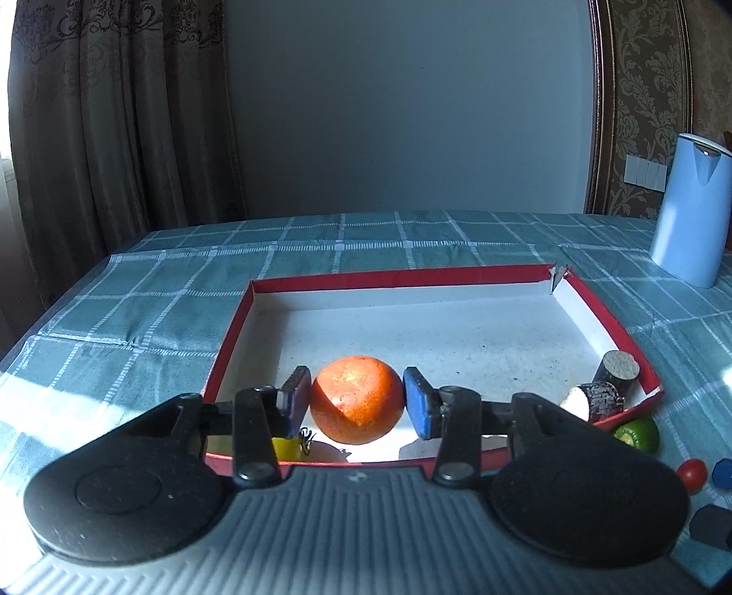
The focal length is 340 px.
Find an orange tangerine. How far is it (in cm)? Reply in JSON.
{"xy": [358, 399], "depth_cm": 12.3}
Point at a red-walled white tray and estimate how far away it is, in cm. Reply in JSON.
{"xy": [403, 277], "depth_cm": 31.3}
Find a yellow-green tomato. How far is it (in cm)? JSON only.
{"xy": [286, 449], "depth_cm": 16.1}
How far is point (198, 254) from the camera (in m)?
0.447
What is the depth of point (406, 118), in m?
0.972
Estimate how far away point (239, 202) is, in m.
1.223
